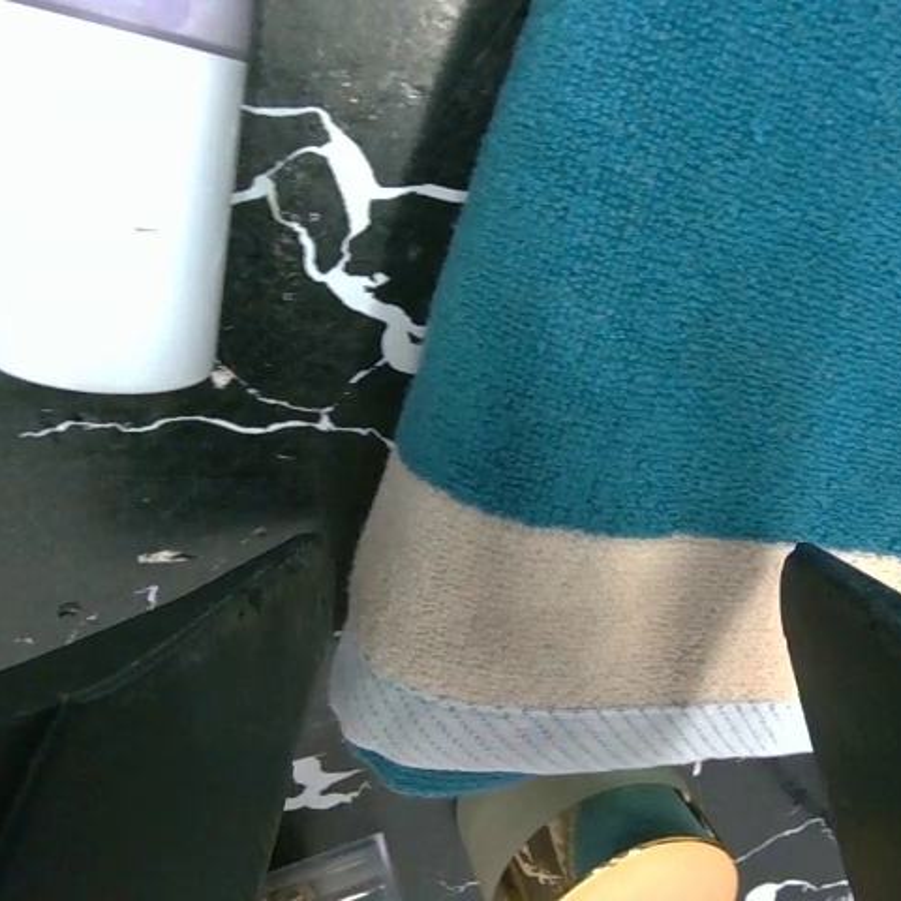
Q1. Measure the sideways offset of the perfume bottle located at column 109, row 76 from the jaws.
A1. Maybe 5.2 centimeters to the left.

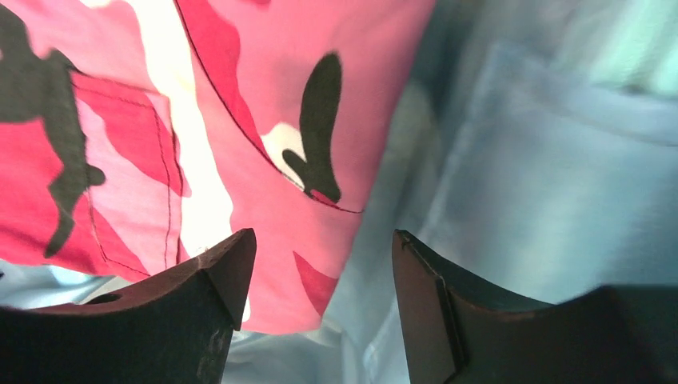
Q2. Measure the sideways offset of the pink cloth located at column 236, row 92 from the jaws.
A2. Maybe 3.7 centimeters to the left.

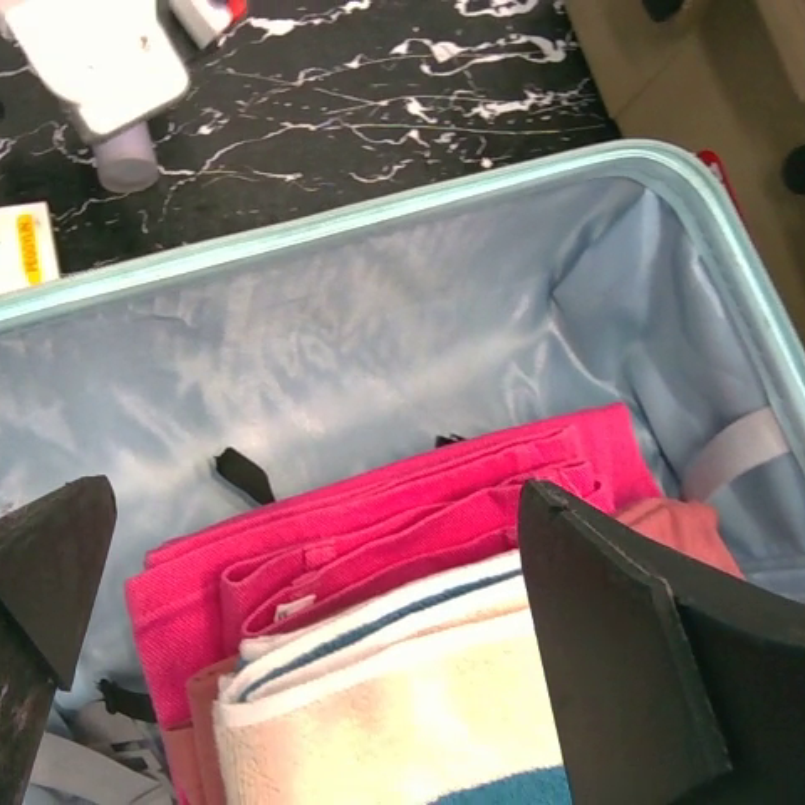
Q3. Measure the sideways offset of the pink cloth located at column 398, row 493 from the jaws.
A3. Maybe 3.0 centimeters to the right.

